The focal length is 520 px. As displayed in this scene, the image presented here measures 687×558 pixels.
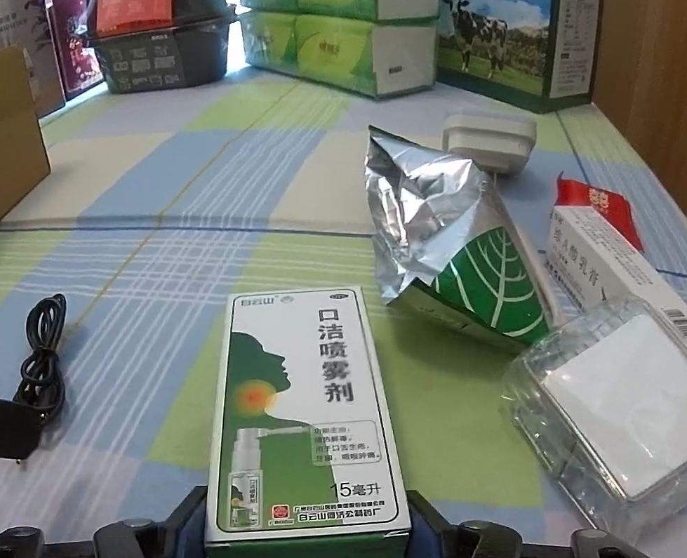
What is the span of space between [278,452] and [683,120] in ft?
2.586

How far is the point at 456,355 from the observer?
0.228m

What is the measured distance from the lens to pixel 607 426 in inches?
6.11

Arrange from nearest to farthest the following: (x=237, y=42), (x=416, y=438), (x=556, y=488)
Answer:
(x=556, y=488) → (x=416, y=438) → (x=237, y=42)

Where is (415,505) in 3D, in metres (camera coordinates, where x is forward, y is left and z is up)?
(0.121, -0.018, -0.055)

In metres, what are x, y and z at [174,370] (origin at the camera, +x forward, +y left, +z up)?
(0.221, 0.074, -0.039)

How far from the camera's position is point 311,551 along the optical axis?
0.115 meters

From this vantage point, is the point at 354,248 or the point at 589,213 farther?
the point at 354,248

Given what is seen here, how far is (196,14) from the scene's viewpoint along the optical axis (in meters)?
0.558

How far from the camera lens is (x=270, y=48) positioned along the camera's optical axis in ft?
2.055

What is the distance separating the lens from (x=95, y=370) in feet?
0.723

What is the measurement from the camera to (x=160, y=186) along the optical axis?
1.238 ft

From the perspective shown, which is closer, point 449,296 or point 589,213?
point 449,296

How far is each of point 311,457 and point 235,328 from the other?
0.060 metres

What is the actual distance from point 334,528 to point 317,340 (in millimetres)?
69

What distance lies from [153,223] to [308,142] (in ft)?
0.524

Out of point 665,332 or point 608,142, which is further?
point 608,142

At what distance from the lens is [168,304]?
0.261 meters

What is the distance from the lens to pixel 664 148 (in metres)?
0.673

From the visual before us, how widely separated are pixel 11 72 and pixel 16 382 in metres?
0.285

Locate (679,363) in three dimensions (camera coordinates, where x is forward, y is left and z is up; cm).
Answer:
(16.4, -12.5, -2.5)

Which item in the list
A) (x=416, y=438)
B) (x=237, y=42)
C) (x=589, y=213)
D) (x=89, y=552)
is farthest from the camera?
(x=237, y=42)

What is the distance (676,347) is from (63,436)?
0.247 meters
